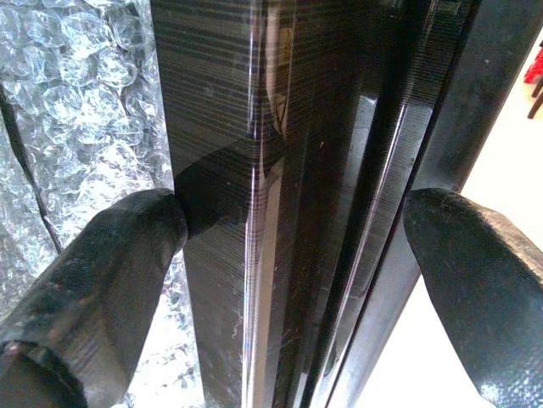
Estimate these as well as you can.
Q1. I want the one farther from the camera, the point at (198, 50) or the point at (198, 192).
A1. The point at (198, 192)

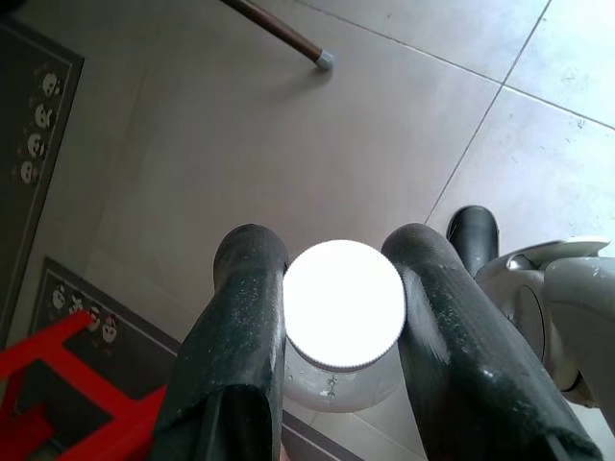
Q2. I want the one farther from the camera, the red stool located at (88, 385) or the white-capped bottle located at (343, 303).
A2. The red stool

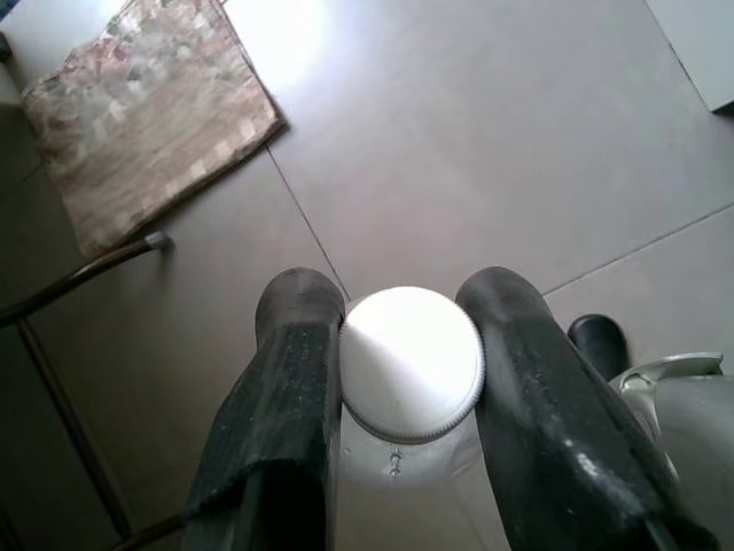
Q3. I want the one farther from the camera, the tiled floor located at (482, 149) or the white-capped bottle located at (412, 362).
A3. The tiled floor

